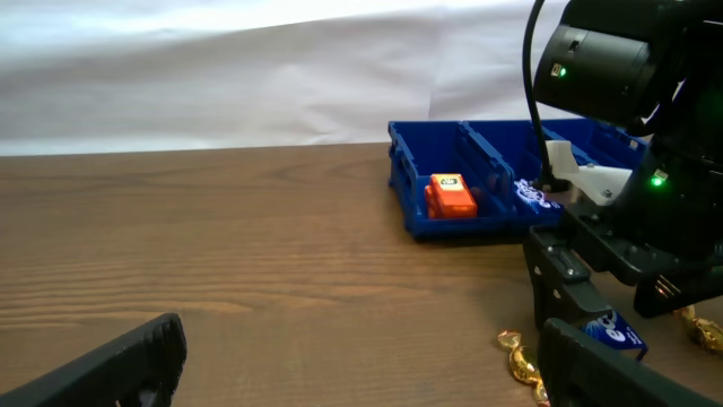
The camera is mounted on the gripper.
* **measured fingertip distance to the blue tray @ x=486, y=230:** 32.0 cm
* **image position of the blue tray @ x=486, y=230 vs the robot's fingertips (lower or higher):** higher
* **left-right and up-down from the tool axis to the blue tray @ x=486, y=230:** right 12.2 cm, down 12.2 cm
